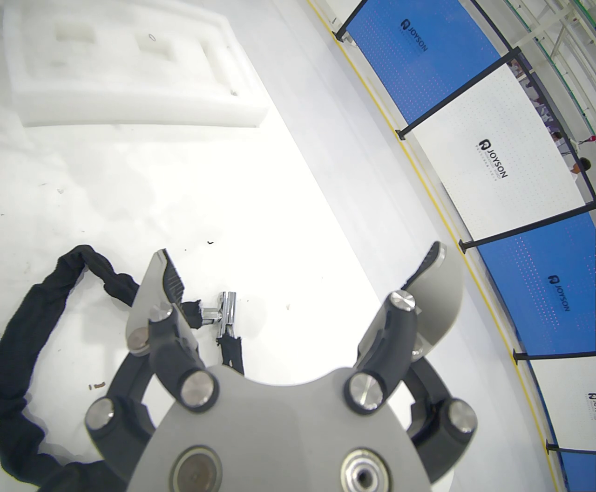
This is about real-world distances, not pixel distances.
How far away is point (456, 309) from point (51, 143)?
34.8 cm

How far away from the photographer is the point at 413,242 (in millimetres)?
1858

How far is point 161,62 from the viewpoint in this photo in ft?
0.899

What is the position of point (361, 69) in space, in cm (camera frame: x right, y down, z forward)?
(89.6, -196.0, 253.8)

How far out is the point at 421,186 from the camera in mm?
2347

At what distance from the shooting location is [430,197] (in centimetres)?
240.8

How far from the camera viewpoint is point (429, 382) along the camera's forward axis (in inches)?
2.94

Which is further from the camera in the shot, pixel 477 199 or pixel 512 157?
pixel 477 199

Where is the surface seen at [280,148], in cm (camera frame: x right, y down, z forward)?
(-1.0, -15.4, 39.5)

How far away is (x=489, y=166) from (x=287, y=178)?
2.630 meters

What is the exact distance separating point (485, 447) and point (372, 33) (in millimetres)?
3980

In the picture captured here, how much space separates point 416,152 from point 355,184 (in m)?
1.378

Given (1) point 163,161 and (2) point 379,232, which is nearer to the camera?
(1) point 163,161

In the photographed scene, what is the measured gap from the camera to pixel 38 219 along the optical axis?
0.192 meters

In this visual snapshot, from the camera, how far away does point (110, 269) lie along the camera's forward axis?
0.190 meters

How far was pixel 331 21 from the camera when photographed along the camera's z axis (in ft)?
8.427

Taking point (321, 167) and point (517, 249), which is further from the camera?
point (517, 249)
